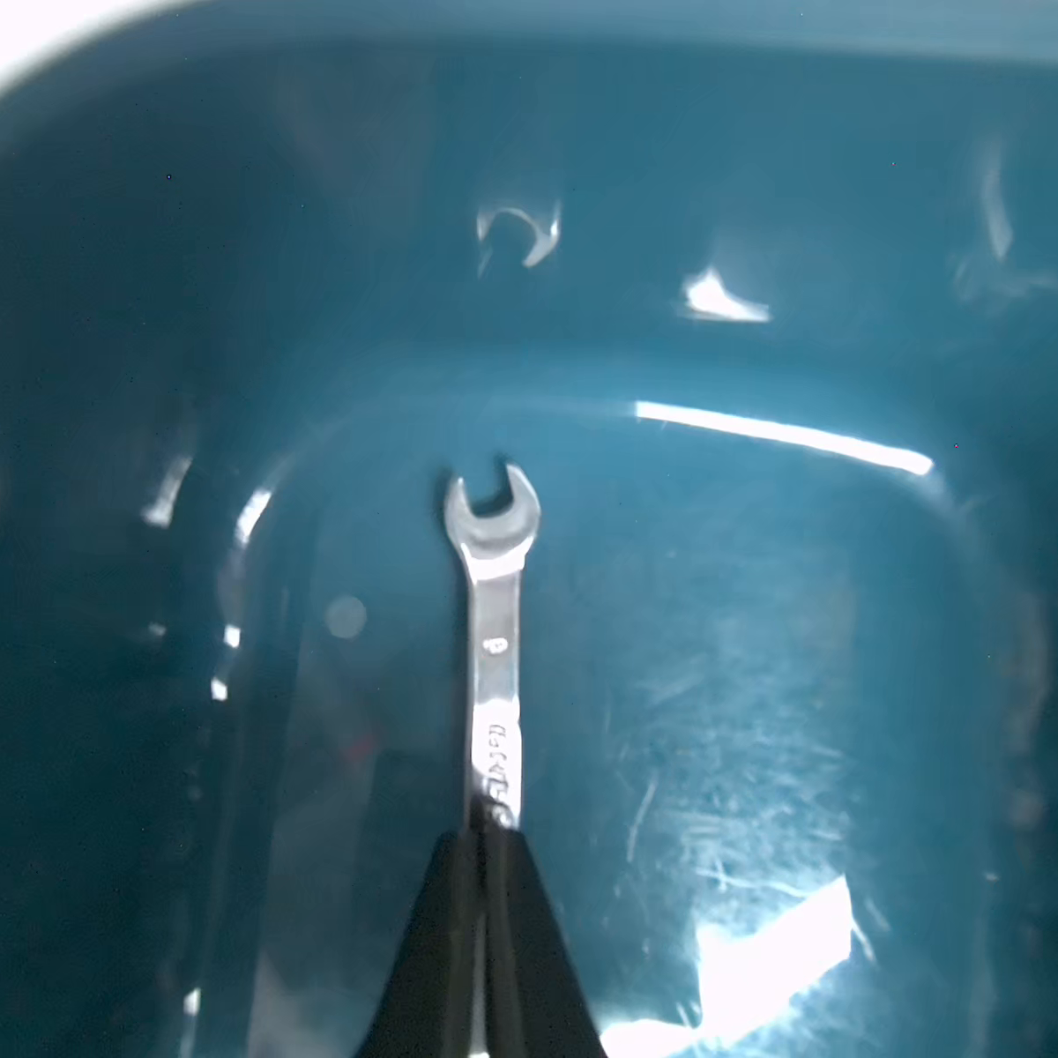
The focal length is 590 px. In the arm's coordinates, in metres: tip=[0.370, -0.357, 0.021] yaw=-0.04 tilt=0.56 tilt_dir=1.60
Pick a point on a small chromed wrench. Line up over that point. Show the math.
Small chromed wrench: pixel (495, 538)
Going straight down, the gripper lands at: (487, 841)
Gap right in the picture ≈ 0.002 m
Gap up in the picture ≈ 0.048 m
Picture right, in the arm's axes = (cos(yaw), sin(yaw)) = (cos(-0.04), sin(-0.04)) = (0.999, -0.040)
Picture up, in the arm's axes = (-sin(yaw), cos(yaw)) = (0.040, 0.999)
Move = gap right × picture right + gap up × picture up = 0.002 × (0.999, -0.040) + 0.048 × (0.040, 0.999) = (0.004, 0.048) m
Goal = tip + move = (0.370, -0.357) + (0.004, 0.048) = (0.374, -0.309) m
Distance to move = √(0.004² + 0.048²) = 0.048 m
Already lined up (within 0.02 m)? 0.048 ≥ 0.02, so no
